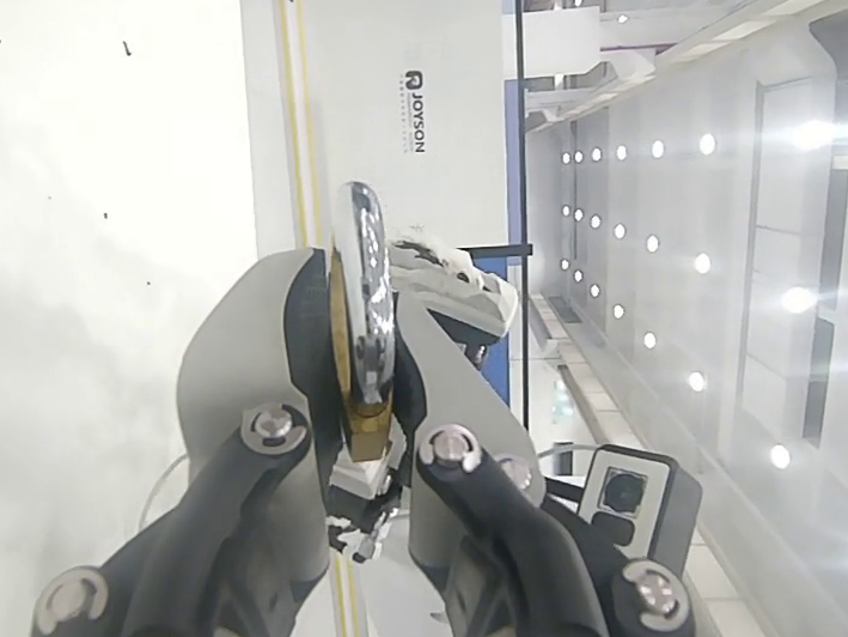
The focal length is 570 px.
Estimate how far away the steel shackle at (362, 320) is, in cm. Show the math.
Physical size: about 5.6 cm
Opposite edges: (358, 181), (368, 462)
Apparent size = sqrt((368 - 358)^2 + (462 - 181)^2) = 281 px
Distance = focal length * physical size / apparent size = 570 * 5.6 / 281 = 11.4 cm
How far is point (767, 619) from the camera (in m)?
4.867
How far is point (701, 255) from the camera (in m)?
5.527
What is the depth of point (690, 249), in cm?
566.2
